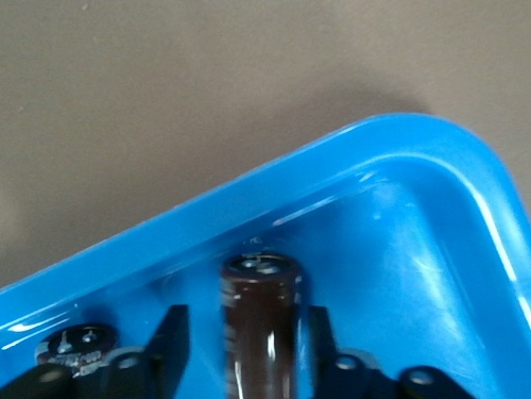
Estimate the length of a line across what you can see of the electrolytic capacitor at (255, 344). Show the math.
Real size ~ 2.4 cm
Edge pixels: (225, 344), (296, 344)
Apparent size = 296 - 225 = 71 px
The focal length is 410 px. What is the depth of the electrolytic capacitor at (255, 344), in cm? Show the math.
Depth = focal length * real size / apparent size = 410 * 2.4 / 71 = 13.9 cm
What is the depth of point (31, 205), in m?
0.173
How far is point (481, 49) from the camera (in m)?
0.144
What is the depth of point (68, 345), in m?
0.156
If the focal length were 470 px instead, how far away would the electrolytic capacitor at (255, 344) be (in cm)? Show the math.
Depth = focal length * real size / apparent size = 470 * 2.4 / 71 = 15.9 cm
